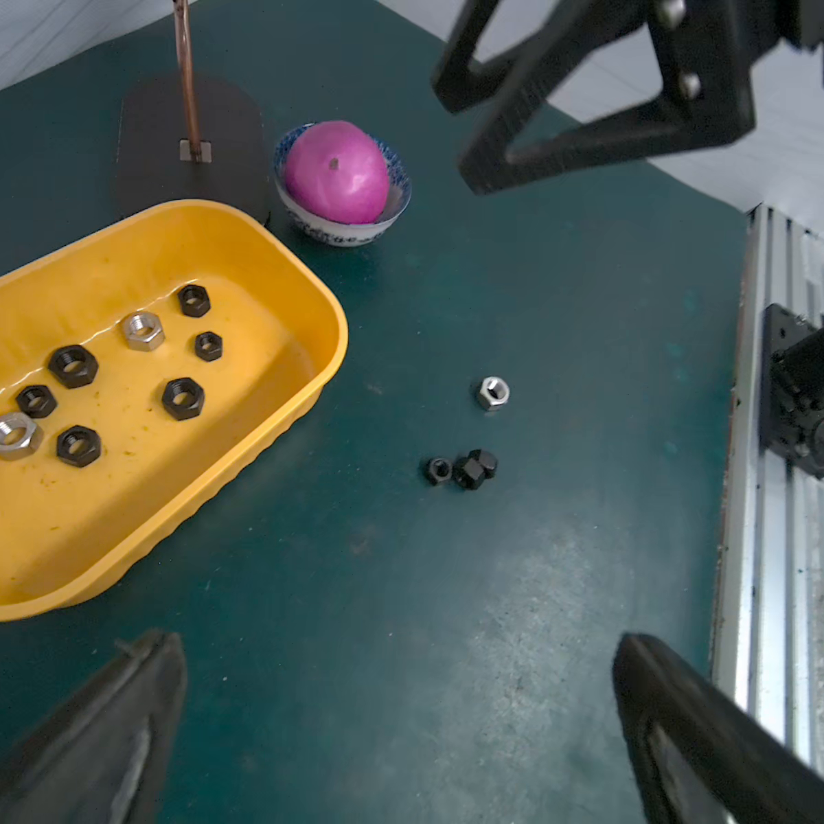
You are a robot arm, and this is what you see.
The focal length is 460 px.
To be level with the base rail at column 774, row 571, the gripper must still advance 214 mm.
For the TCP to aim directly at the small bowl at column 344, row 231, the required in-plane correction is 43 mm to the left and 35 mm up.
The remaining forward travel before the fingers are even with the small bowl at column 344, row 231 is 316 mm.
The sideways correction needed to align the end effector with the base rail at column 774, row 571 is 308 mm to the right.
